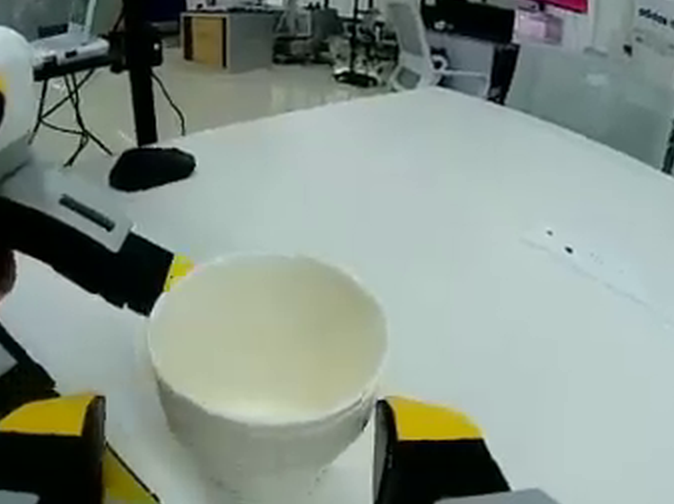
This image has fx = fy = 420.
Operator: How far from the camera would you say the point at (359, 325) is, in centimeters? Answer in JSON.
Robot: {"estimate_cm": 13.4}
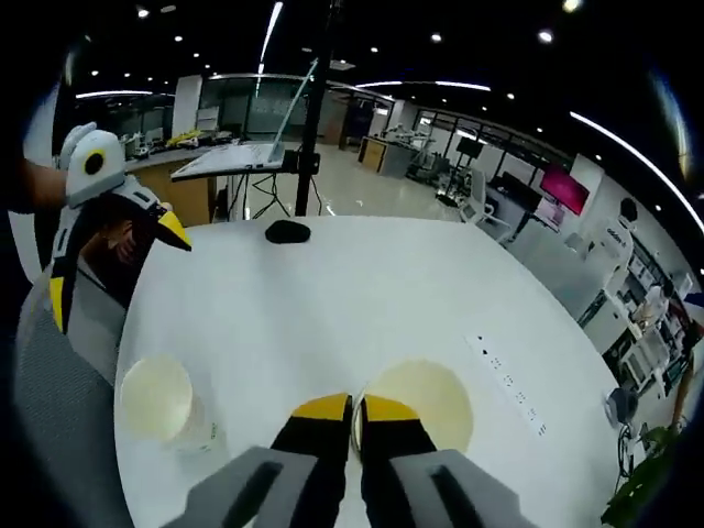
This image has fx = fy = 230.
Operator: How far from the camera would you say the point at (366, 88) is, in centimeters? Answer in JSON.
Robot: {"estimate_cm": 467.6}
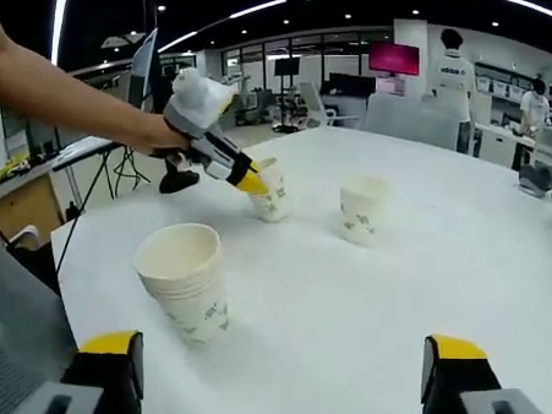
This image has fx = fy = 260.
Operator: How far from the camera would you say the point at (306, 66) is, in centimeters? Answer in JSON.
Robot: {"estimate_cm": 532.3}
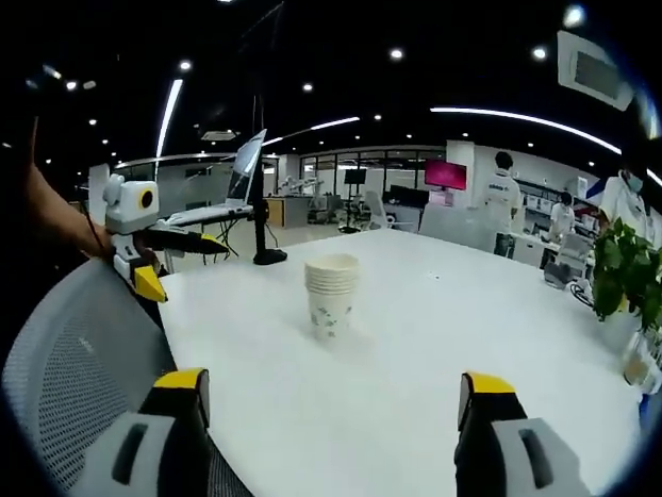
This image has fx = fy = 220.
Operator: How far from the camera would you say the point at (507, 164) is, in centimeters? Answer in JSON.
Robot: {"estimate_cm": 171.1}
